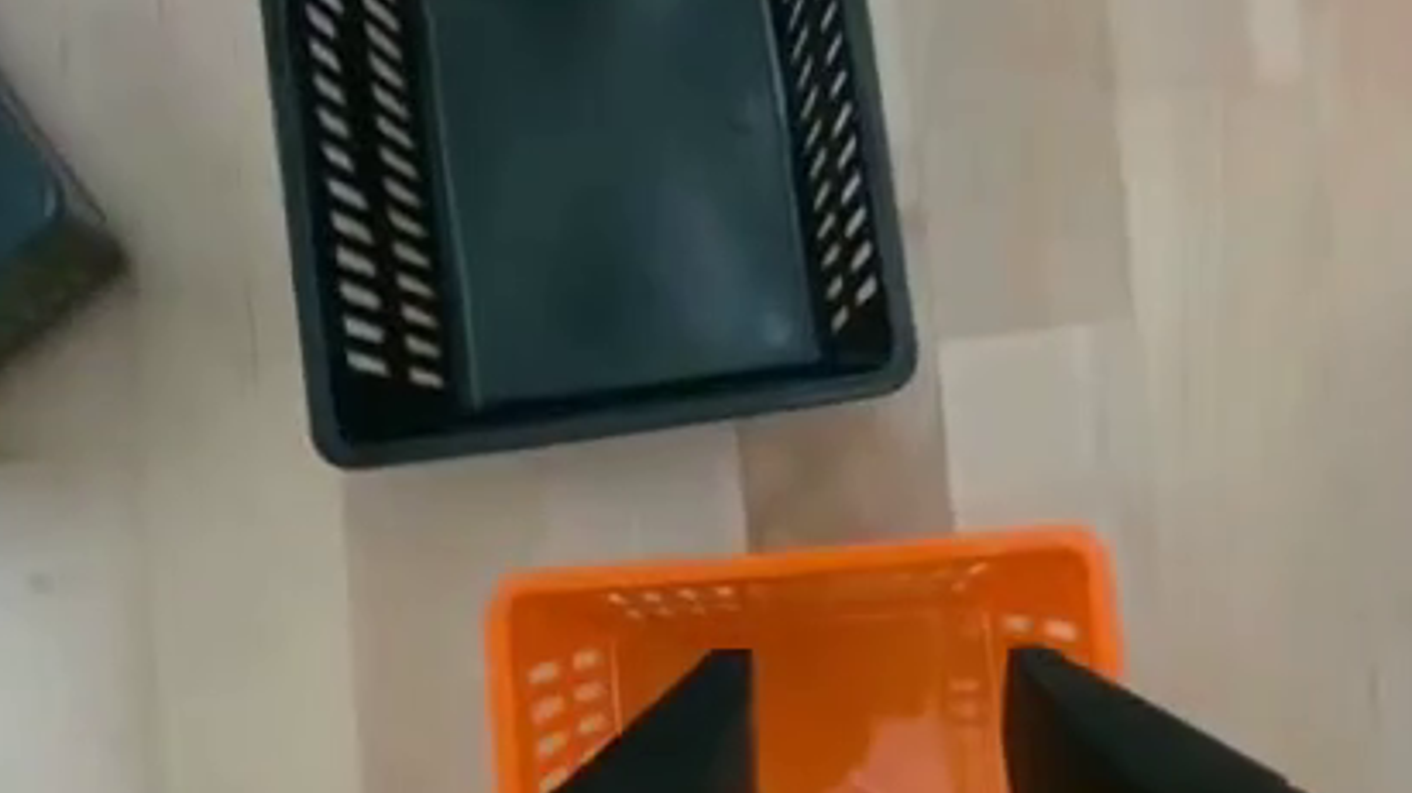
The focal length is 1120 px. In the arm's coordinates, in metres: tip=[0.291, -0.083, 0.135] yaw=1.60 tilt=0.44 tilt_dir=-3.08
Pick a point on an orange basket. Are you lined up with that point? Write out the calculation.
Orange basket: at (805, 636)
Where the gripper would land: (844, 660)
Offset right in the image ≈ -0.009 m
Offset up in the image ≈ 0.005 m
Image right, in the arm's axes = (cos(yaw), sin(yaw)) = (cos(1.60), sin(1.60)) = (-0.029, 1.000)
Image up, in the arm's axes = (-sin(yaw), cos(yaw)) = (-1.000, -0.029)
Move = offset right * image right + offset up * image up = -0.009 * (-0.029, 1.000) + 0.005 * (-1.000, -0.029) = (-0.005, -0.009) m
New position = tip + move = (0.291, -0.083) + (-0.005, -0.009) = (0.286, -0.092) m
Distance to move = sqrt((-0.005)^2 + (-0.009)^2) = 0.010 m
Lined up (within 0.02 m)? 0.010 < 0.02, so yes
